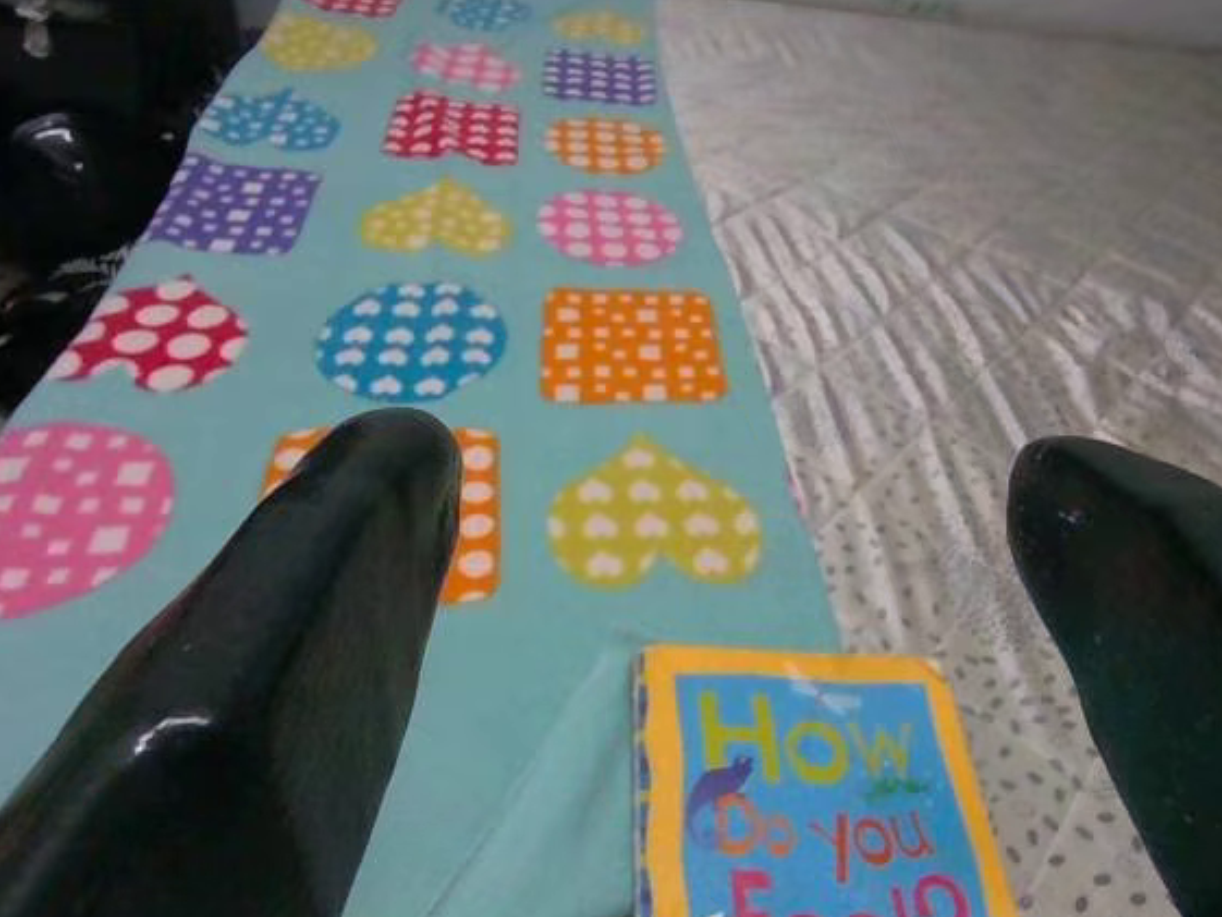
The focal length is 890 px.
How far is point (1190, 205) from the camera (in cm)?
97.8
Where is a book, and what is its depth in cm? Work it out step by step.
Location: (809, 796)
Opposite edges: (637, 788), (976, 788)
Size in pixels = 976 − 637 = 339 px
True size ≈ 15.5 cm
Distance from the camera = focal length × true size / size in pixels = 890 × 15.5 / 339 = 40.7 cm
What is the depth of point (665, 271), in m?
0.72
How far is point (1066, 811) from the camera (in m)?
0.41
